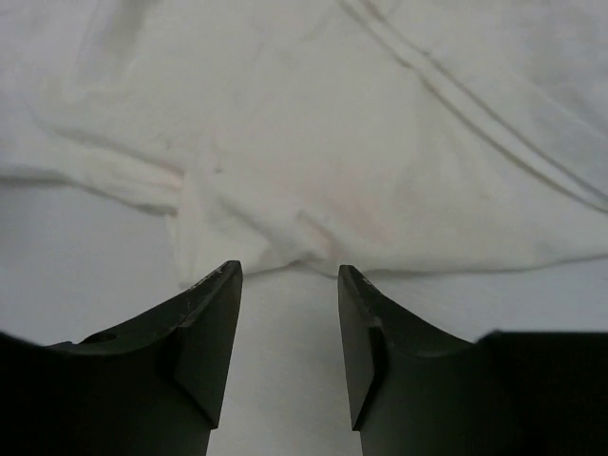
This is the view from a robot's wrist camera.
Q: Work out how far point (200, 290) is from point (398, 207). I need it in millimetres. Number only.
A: 148
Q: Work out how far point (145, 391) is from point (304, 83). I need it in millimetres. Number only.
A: 220
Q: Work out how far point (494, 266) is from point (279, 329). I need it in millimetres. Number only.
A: 138
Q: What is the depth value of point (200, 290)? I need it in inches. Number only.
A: 4.5
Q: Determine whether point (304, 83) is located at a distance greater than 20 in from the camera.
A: No
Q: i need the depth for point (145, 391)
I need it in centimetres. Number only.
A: 6.2
